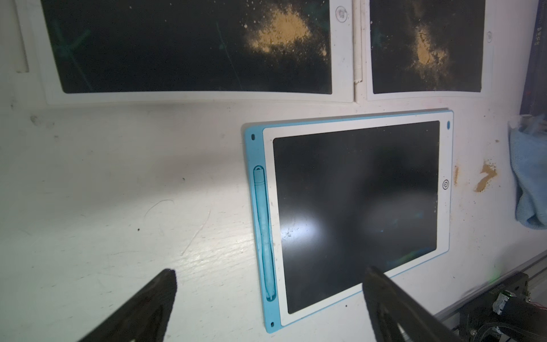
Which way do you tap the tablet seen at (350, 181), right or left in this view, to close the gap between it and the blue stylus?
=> Left.
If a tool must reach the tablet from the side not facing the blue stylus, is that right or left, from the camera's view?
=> Right.
